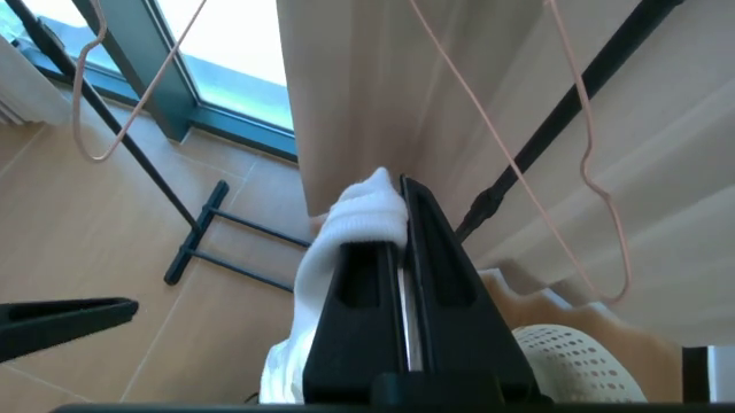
Operator: I want to know how far the spot at pixel <18, 162> is from the spot at pixel <139, 231>. (in cm) Roughly is fine. Say it as you would aloud.
Robot: Fifty-nine centimetres.
Operator: What's the z-distance of the spot at pixel <627, 43> from the camera (cm)? Roughly is fine. Say it as you would aloud.
Robot: Twenty-seven centimetres.
Operator: Please report the distance between the lens and the spot at pixel <547, 60>. (in cm) Roughly is fine. Say it as you would aloud.
Robot: Fifty-three centimetres.
Operator: I need to know which of the spot at pixel <74, 324> and the spot at pixel <18, 162> is farther from the camera.
Robot: The spot at pixel <18, 162>.
Operator: How far off is the spot at pixel <422, 169> from the spot at pixel <74, 324> (cm)? Roughly is fine. Say it as you would aloud.
Robot: Eighty centimetres.
Operator: Estimate how far from the lens the spot at pixel <422, 169> is. (in cm) Roughly is fine. Say it as you would aloud.
Robot: Ninety-five centimetres.
Operator: Give me the range from the camera to the spot at pixel <317, 218>. (in cm) Roughly is fine. Say it as you would aloud.
Robot: One hundred forty-one centimetres.
